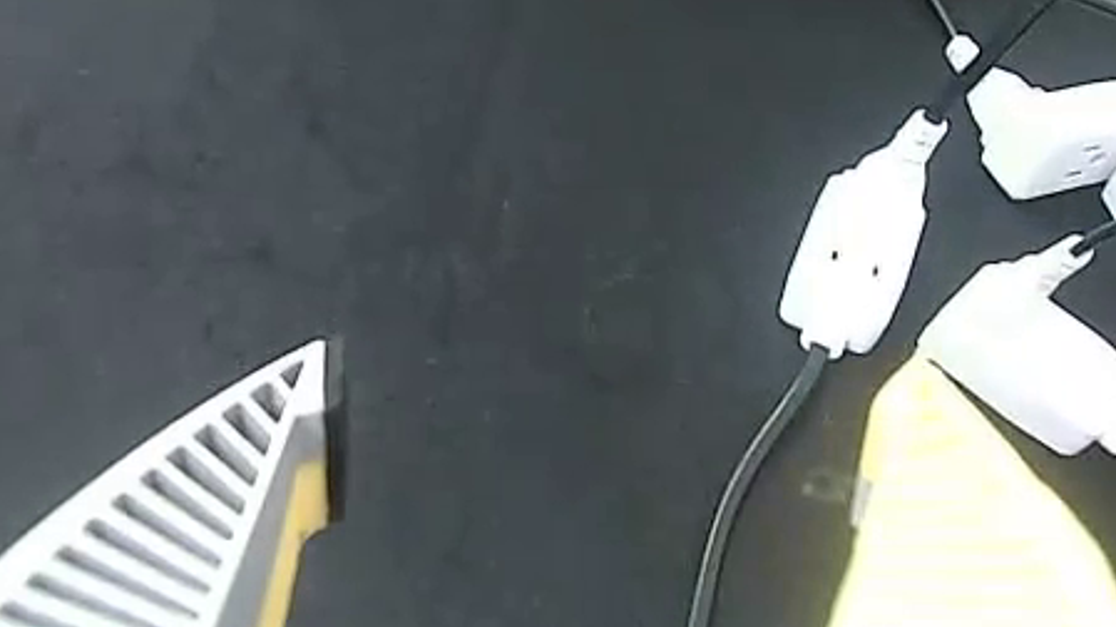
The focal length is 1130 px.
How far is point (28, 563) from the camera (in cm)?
9.1
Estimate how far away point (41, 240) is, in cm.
33.8
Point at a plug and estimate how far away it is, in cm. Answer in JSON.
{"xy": [1035, 359], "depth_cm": 29.7}
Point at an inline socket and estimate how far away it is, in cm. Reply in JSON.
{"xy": [853, 264], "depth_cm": 30.7}
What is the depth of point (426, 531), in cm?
29.2
